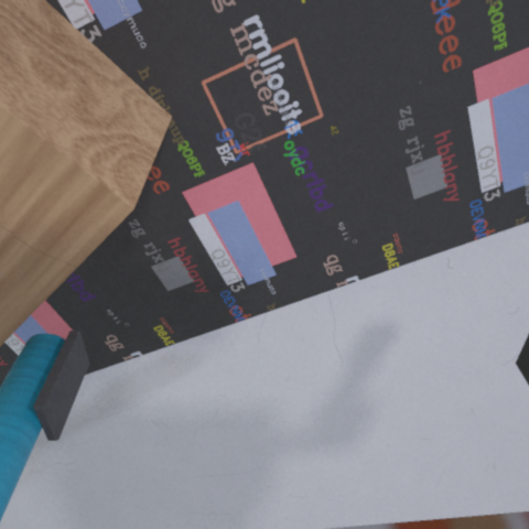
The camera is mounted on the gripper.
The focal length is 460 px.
Right now, the cube located at (11, 161) is 0.067 m from the gripper tips.
The distance from the fingertips to the book located at (289, 165) is 0.051 m.
In the left-right direction, the spot at (164, 303) is displaced from the claw by 0.041 m to the left.
